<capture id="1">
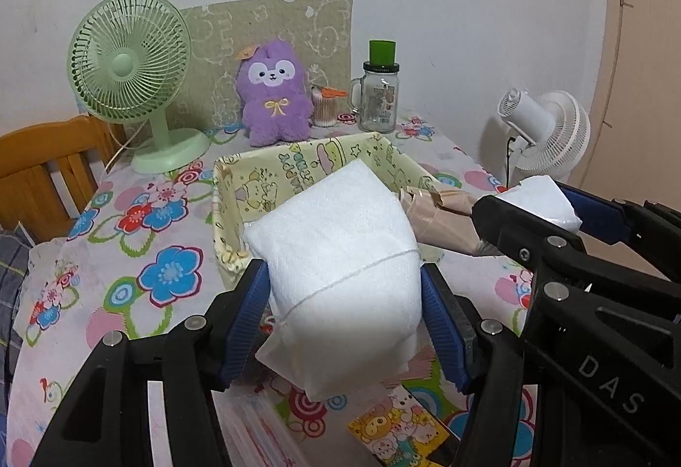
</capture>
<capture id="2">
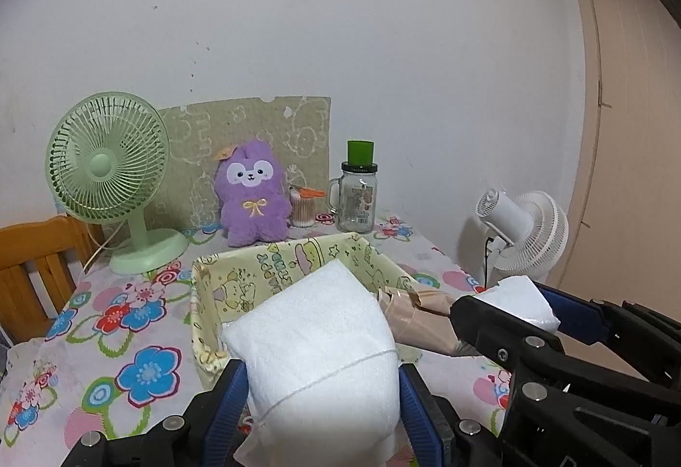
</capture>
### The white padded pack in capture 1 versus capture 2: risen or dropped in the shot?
Risen.

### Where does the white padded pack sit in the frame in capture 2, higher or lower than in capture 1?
Lower.

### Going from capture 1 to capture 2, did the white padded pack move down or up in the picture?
Down.

